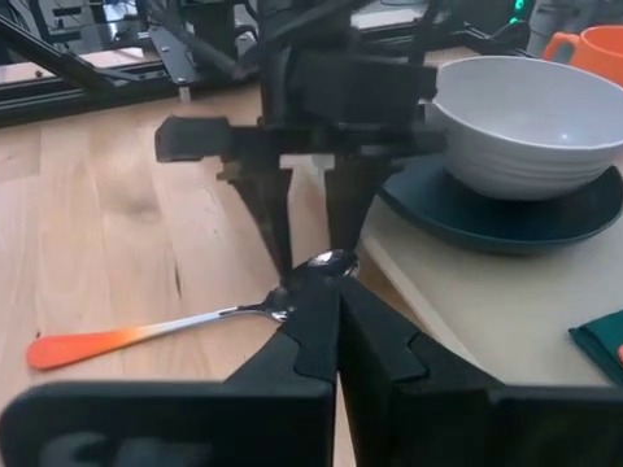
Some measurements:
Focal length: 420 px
Checking: how far is the dark round plate at <505, 213> from my camera right now? In camera coordinates, the dark round plate at <505, 213> has a depth of 32.2 centimetres.
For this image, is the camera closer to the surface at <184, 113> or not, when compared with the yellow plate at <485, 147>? I can't tell, because I don't see any yellow plate.
